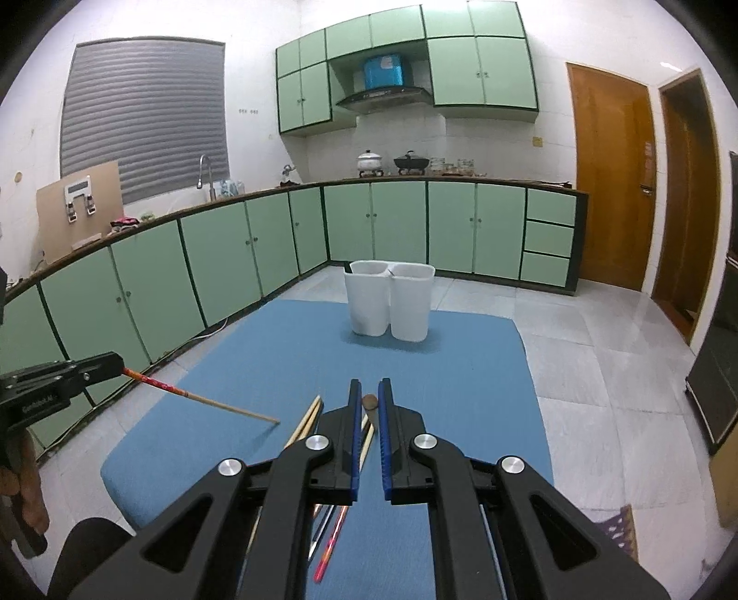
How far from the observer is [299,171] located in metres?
2.71

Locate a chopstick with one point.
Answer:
[202,400]

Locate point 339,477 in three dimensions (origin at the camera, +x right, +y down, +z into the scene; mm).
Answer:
(-8, 43, 66)

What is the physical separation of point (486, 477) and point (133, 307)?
1.59m

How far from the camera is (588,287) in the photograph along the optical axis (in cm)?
187.2

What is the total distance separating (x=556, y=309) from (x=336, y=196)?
6.377ft

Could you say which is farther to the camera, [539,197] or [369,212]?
[369,212]

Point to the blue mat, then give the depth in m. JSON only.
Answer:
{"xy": [452, 360], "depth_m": 0.441}

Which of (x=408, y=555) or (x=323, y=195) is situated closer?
(x=408, y=555)

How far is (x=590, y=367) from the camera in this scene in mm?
1059

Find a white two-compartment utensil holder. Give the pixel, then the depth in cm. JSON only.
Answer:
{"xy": [390, 297], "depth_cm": 47.9}

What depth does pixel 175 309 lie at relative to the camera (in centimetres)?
131.8

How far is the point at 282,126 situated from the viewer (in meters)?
2.26

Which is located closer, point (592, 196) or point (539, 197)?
point (539, 197)

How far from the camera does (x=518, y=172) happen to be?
1.97m

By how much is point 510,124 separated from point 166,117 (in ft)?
8.99

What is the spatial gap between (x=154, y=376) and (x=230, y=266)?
2.704ft

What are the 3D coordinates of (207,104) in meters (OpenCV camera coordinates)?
(-1.308, -1.701, 1.527)

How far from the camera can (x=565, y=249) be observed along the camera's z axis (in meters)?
1.63

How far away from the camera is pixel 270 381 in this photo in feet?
1.38
